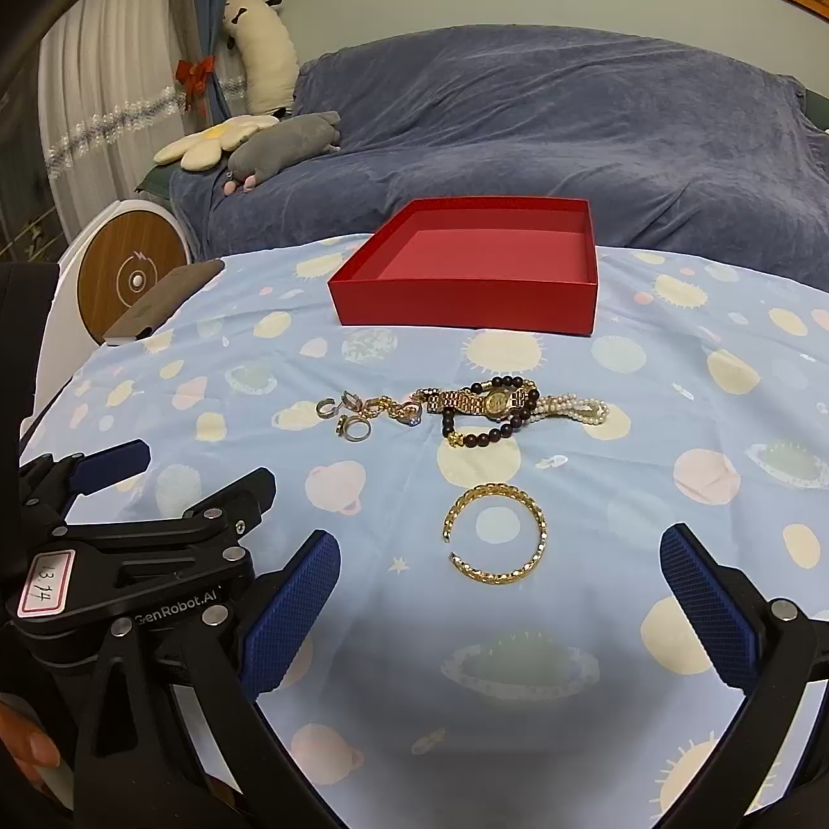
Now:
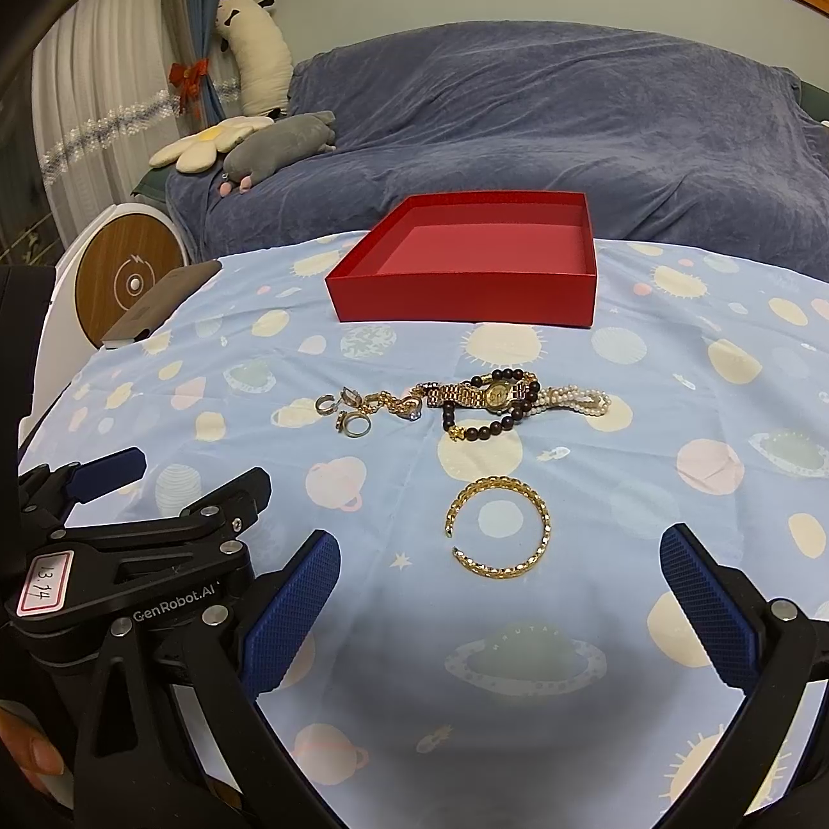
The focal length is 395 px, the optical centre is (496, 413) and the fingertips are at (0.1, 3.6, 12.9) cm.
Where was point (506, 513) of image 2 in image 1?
[504, 519]
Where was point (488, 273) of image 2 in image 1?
[489, 281]
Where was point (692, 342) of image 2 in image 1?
[691, 352]
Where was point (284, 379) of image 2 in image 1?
[285, 381]
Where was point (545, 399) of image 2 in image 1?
[544, 407]
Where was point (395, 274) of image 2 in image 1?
[397, 279]
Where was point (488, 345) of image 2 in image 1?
[489, 352]
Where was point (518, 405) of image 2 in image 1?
[517, 413]
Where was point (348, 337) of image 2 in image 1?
[350, 340]
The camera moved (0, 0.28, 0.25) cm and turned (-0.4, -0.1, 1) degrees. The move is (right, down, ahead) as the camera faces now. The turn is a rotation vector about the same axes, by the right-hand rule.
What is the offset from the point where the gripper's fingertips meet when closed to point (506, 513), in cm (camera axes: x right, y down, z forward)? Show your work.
Match in image 1: (504, 519)
Lens distortion: small
With the camera's turn undone = (504, 519) rotated by (0.4, 0.1, -1) degrees = (506, 516)
Parallax in y = 516 - 513 = 3 px, too small to triangulate
Depth ≈ 21.4 cm
Right of the camera = (x - centre x) * depth / focal length = (506 - 496) * 21.4 / 395 = 0.5 cm
Down from the camera = (y - centre y) * depth / focal length = (513 - 413) * 21.4 / 395 = 5.4 cm
From the fingertips = (right, down, depth) - fingertips = (0.5, 5.4, 21.4) - (0.1, 3.6, 12.9) = (0.4, 1.8, 8.5) cm
Between the fingers? no
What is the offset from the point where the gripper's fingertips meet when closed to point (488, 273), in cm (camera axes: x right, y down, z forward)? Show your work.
Match in image 1: (489, 281)
Lens distortion: small
With the camera's turn undone = (489, 281) rotated by (0.4, 0.1, -1) degrees = (487, 278)
Parallax in y = 278 - 273 = 5 px, too small to triangulate
Depth ≈ 29.8 cm
Right of the camera ≈ -0.7 cm
Down from the camera ≈ -11.1 cm
From the fingertips = (right, down, depth) - fingertips = (-0.7, -11.1, 29.8) - (0.1, 3.6, 12.9) = (-0.8, -14.7, 16.9) cm
Between the fingers? no
